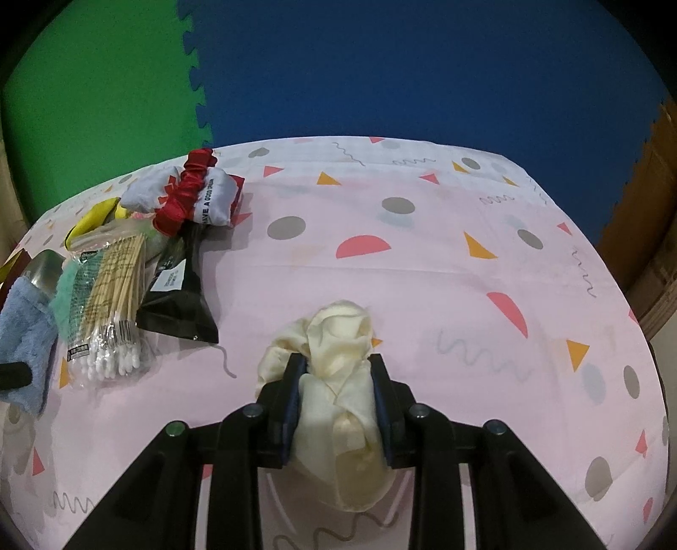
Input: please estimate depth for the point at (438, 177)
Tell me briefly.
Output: It's roughly 0.273 metres from the lens.
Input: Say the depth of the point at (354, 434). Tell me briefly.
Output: Approximately 0.078 metres.
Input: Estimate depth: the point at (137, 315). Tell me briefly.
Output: Its depth is about 0.107 metres.
